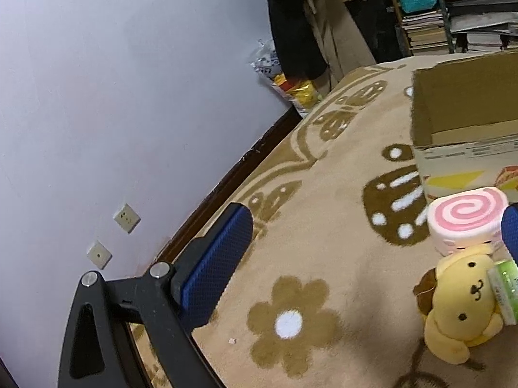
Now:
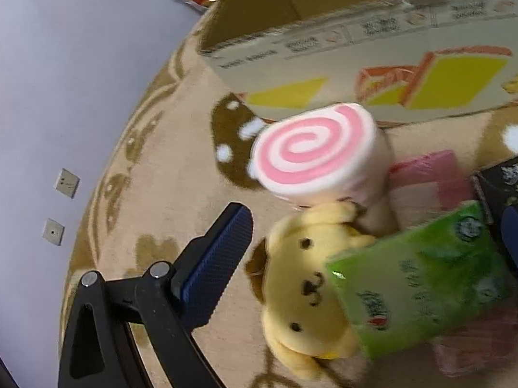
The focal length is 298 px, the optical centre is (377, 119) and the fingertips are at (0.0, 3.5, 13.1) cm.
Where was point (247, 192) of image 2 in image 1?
[399, 247]
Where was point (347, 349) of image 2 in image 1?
[492, 330]
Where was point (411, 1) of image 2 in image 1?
out of view
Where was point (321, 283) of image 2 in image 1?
[482, 286]
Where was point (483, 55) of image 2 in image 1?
out of view
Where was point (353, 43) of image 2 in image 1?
[506, 152]
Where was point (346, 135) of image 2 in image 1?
[492, 204]
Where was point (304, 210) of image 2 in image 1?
[461, 250]
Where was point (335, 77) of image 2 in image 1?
[488, 171]
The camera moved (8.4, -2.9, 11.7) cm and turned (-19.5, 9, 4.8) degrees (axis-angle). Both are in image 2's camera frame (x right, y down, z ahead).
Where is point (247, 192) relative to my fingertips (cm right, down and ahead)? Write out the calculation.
Match in image 1: (399, 247)
Lens distortion: too large to triangulate
Estimated depth ≈ 21.5 cm
Right of the camera ≈ -10.3 cm
Down from the camera ≈ 5.8 cm
Offset = (right, down, depth) − fingertips = (-10.3, 5.8, 21.5) − (0.0, 3.5, 13.1) = (-10.3, 2.3, 8.4) cm
Would the fingertips close on that exact spot? no
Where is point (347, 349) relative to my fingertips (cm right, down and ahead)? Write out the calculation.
Match in image 1: (492, 330)
Lens distortion: noticeable, but triangulation still works here
With the camera's turn undone = (492, 330) rotated by (19.5, -9, -4.8) degrees = (438, 192)
Shift in y = 192 − 349 = -157 px
Pixels from centre = 192 − 119 = 73 px
Depth = (focal length × move down − pixels from centre × move ahead) / shift = (298 × (-2.9) − 73 × 11.7) / (-157) = (-864.2 − 854.1) / (-157) = -1718.3 / (-157) = 10.9 cm
Right of the camera ≈ -1.4 cm
Down from the camera ≈ 10.9 cm
Offset = (right, down, depth) − fingertips = (-1.4, 10.9, 10.9) − (0.0, 3.5, 13.1) = (-1.4, 7.4, -2.2) cm
Would the fingertips close on that exact spot? no
